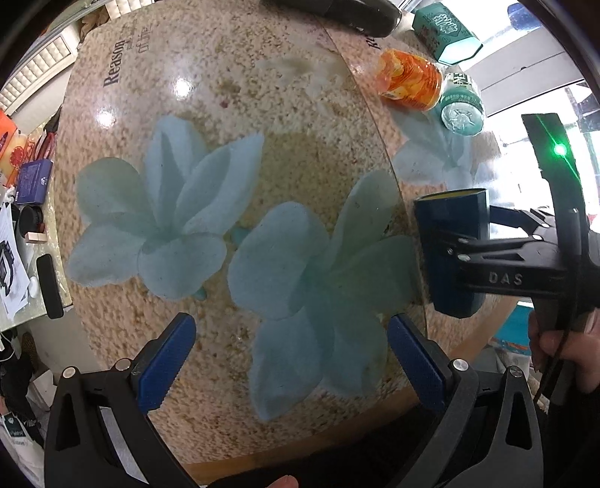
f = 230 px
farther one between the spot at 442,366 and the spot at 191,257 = spot at 191,257
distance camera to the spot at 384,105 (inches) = 8.0
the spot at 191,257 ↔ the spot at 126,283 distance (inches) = 2.4
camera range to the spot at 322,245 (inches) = 7.3
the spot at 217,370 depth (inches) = 6.4
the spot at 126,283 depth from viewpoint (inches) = 5.7
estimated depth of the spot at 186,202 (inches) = 6.2
